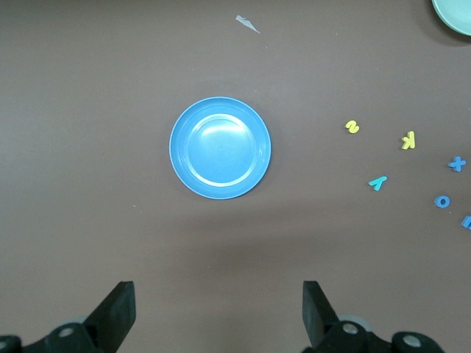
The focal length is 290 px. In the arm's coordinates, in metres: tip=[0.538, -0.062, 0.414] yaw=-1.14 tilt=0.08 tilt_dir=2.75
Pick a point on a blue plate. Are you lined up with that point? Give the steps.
Blue plate: pixel (221, 147)
Going straight down, the gripper lands at: (245, 181)
Offset right in the image: about -0.047 m
Offset up in the image: about 0.068 m
Image right, in the arm's axes = (cos(yaw), sin(yaw)) = (cos(-1.14), sin(-1.14)) = (0.418, -0.909)
Image up, in the arm's axes = (-sin(yaw), cos(yaw)) = (0.909, 0.418)
Move = offset right * image right + offset up * image up = -0.047 * (0.418, -0.909) + 0.068 * (0.909, 0.418) = (0.042, 0.071) m
Goal = tip + move = (0.538, -0.062) + (0.042, 0.071) = (0.580, 0.009) m
Distance to move = sqrt(0.042^2 + 0.071^2) = 0.082 m
Lined up (within 0.02 m)? 0.082 >= 0.02, so no
